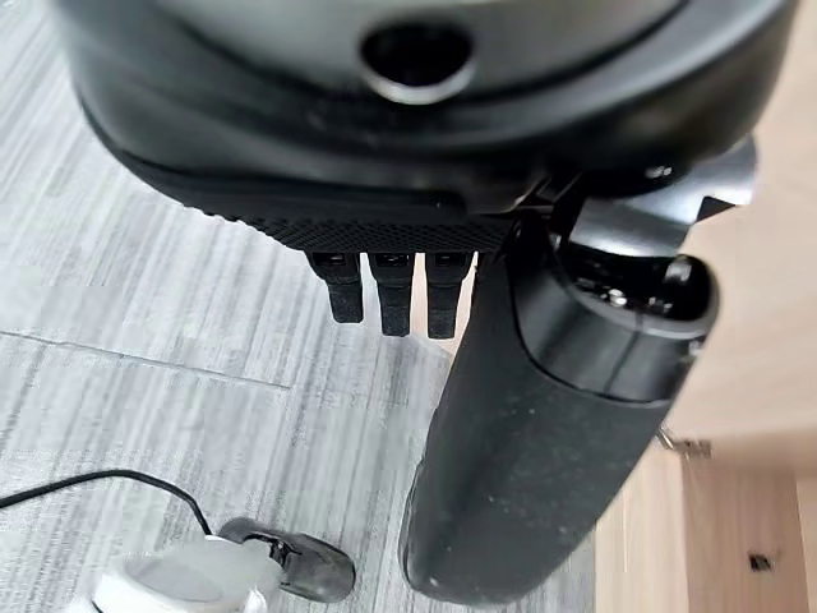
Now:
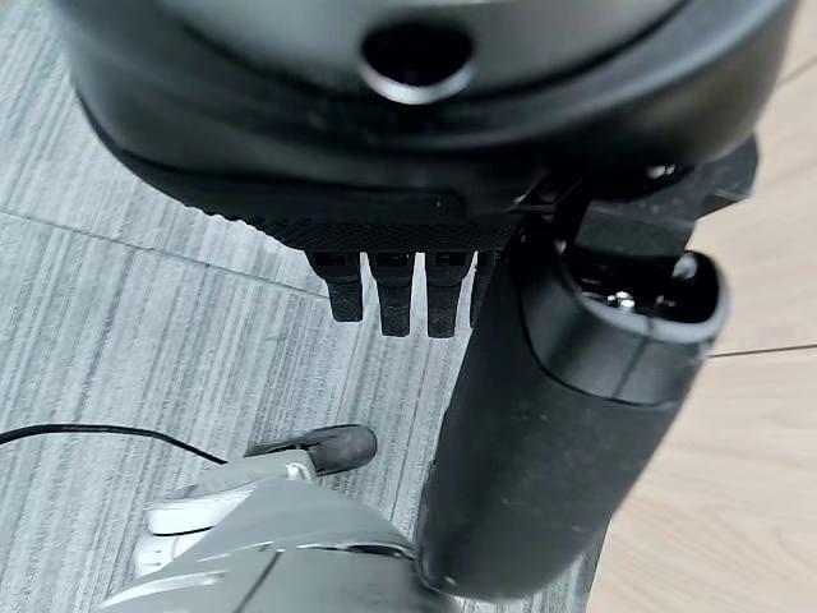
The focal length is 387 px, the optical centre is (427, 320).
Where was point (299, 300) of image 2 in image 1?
[217, 387]
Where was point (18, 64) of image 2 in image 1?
out of view
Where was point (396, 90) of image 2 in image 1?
moved
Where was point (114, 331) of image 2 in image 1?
[16, 432]
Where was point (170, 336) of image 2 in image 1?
[74, 434]
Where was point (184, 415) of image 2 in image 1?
[82, 522]
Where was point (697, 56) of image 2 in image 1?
on the gripper
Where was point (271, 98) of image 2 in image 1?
on the gripper
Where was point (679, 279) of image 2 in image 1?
on the gripper
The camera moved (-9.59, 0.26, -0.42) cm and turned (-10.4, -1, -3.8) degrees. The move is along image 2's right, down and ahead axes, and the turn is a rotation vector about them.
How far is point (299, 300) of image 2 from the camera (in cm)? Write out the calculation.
Match in image 1: (217, 387)
Lens distortion: small
With the camera's turn undone = (217, 387) rotated by (10.4, 1, 3.8) degrees = (226, 302)
Disparity in x = 226 - 299 = -73 px
Pixels from centre = 226 - 427 = -201 px
Depth = (focal length * move right - pixels from centre * move ahead) / disparity = (387 * (-9.59) - (-201) * (-0.42)) / (-73) = (-3711.33 - 84.42) / (-73) = -3795.75 / (-73) = 52.0 cm
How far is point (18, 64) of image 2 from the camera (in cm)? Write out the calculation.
Match in image 1: out of view, so can't triangulate
Depth ~ 47.2 cm
